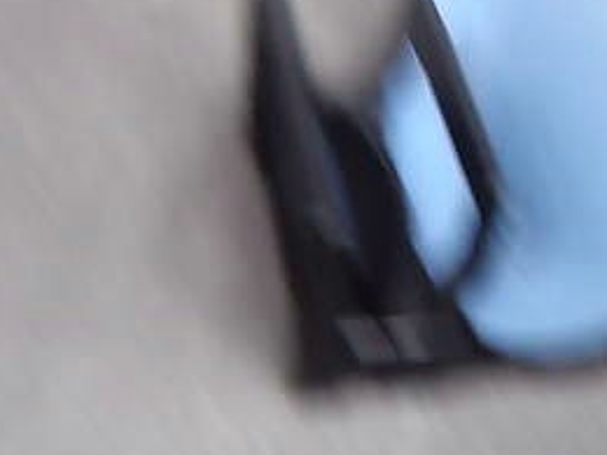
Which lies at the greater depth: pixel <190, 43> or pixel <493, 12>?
pixel <190, 43>
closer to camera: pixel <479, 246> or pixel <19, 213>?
pixel <479, 246>
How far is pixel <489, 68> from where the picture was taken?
386 mm
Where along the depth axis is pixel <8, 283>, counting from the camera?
364 mm
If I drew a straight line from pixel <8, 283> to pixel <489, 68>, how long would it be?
183 mm
